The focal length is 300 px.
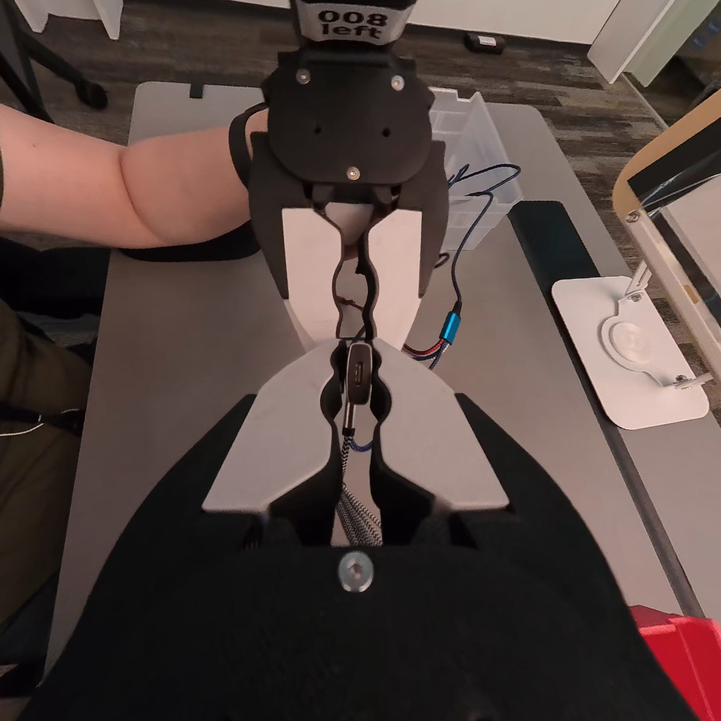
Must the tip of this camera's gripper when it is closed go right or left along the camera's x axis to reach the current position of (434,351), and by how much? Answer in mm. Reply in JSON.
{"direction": "right", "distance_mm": 81}

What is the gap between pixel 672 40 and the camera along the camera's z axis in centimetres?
220.5

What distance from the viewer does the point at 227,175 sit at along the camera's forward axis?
0.26 meters

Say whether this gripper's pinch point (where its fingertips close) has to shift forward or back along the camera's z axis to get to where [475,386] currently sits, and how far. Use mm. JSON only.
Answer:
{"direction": "forward", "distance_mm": 232}

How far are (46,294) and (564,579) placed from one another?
0.65 metres

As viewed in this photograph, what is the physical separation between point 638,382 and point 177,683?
21.43 inches

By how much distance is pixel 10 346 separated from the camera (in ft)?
0.99

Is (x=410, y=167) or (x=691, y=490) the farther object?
(x=691, y=490)

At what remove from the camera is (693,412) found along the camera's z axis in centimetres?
40.3

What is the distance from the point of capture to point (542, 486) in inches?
2.68

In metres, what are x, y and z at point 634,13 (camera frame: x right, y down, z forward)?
(1.934, -2.455, 2.139)

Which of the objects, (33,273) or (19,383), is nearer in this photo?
(19,383)

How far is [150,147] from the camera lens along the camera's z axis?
26.8cm

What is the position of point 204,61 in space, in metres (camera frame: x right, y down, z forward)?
(-0.888, -1.707, 1.726)

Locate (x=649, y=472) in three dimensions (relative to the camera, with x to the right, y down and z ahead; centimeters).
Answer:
(34.9, 13.6, 36.6)

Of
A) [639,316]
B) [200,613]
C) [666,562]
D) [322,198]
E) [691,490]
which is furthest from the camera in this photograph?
[639,316]

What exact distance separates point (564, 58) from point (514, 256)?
3.26 m

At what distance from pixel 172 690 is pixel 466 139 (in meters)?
0.60

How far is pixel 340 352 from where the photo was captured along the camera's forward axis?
0.12 m

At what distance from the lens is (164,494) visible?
0.07 metres

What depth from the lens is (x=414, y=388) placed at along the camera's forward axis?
97 millimetres

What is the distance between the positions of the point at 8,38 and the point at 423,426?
168.8cm

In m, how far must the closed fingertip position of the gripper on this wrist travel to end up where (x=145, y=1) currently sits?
3.06

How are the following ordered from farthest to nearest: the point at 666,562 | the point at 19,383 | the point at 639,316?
the point at 639,316
the point at 666,562
the point at 19,383

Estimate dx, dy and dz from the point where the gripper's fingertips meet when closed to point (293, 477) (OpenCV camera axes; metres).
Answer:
(-0.014, 0.034, -0.075)

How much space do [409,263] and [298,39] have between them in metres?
0.10

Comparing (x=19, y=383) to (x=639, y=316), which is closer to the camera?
(x=19, y=383)
